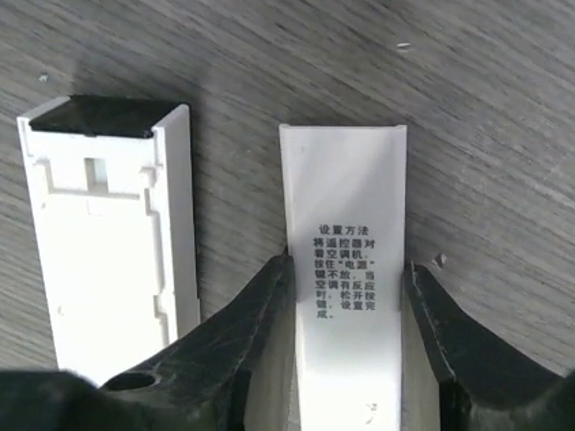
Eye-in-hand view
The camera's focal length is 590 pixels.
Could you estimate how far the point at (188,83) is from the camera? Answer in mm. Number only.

137

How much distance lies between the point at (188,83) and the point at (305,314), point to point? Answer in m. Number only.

0.064

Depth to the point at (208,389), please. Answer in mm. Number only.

70

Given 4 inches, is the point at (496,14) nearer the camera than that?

No

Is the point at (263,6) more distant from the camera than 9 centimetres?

Yes

